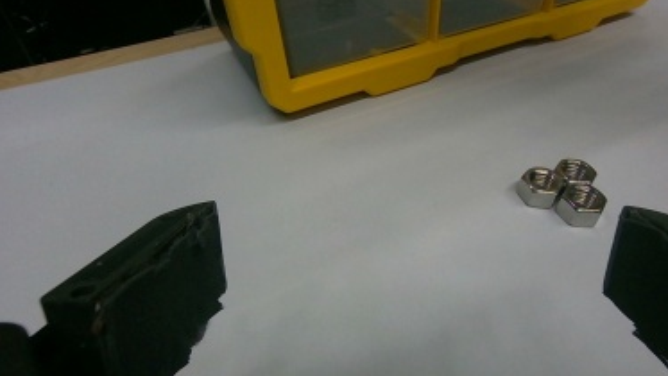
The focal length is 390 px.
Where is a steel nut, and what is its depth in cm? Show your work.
Position in the image: (539, 185)
Endpoints: (522, 179), (557, 196)
Span in the image = sqrt((557 - 522)^2 + (196 - 179)^2) = 39 px
Actual span ≈ 2.0 cm
Distance from the camera = focal length * actual span / span in the image = 390 * 2.0 / 39 = 20.0 cm
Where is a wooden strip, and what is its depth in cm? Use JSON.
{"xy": [108, 58], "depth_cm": 35.9}
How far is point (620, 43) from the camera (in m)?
0.352
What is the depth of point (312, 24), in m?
0.255
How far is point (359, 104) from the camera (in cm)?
28.8
